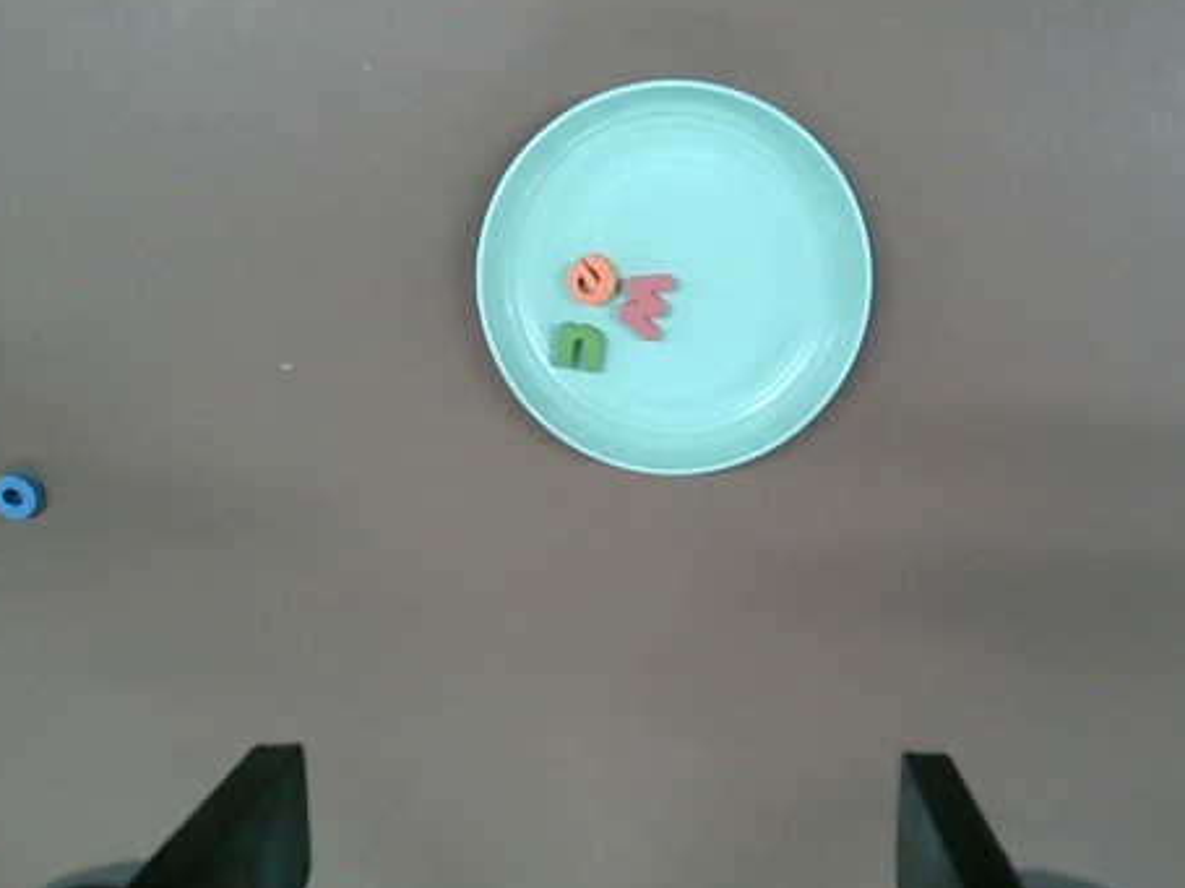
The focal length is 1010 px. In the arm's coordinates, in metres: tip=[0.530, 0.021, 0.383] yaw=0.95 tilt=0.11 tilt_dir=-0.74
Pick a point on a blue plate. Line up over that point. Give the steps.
Blue plate: pixel (686, 180)
Spot straight below the gripper: (659, 362)
Error right in the image ~ 0.015 m
Error up in the image ~ 0.094 m
Image right, in the arm's axes = (cos(yaw), sin(yaw)) = (cos(0.95), sin(0.95)) = (0.582, 0.813)
Image up, in the arm's axes = (-sin(yaw), cos(yaw)) = (-0.813, 0.582)
Move = error right * image right + error up * image up = 0.015 * (0.582, 0.813) + 0.094 * (-0.813, 0.582) = (-0.068, 0.067) m
New position = tip + move = (0.530, 0.021) + (-0.068, 0.067) = (0.462, 0.088) m
Length of the move = sqrt((-0.068)**2 + 0.067**2) = 0.095 m
Lined up to begin with (within 0.02 m)? 0.095 >= 0.02, so no
